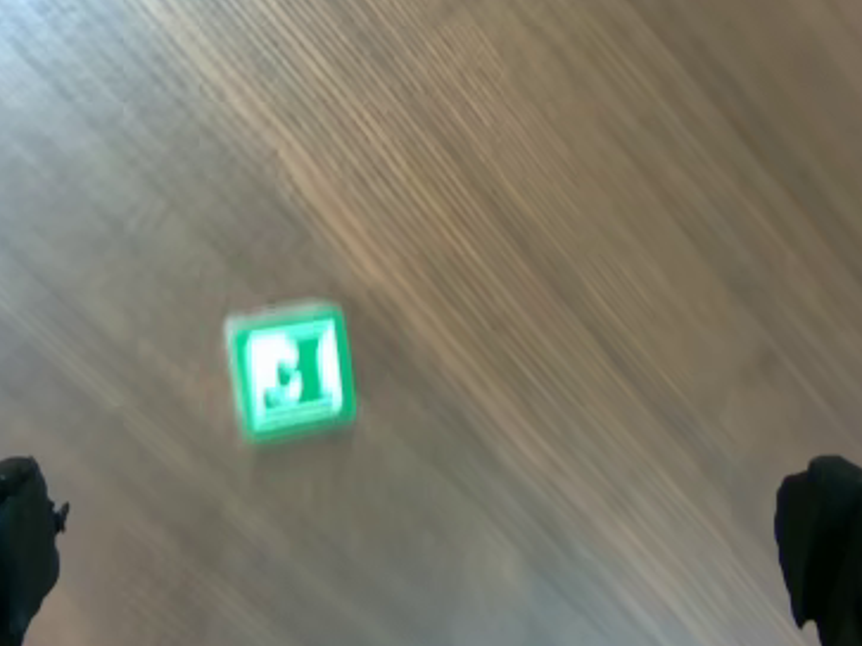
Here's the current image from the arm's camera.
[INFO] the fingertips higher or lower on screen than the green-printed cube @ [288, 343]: lower
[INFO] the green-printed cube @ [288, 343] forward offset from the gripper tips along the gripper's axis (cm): 9
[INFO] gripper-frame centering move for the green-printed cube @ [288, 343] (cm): 4 left, then 4 down
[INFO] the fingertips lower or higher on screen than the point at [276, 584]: higher
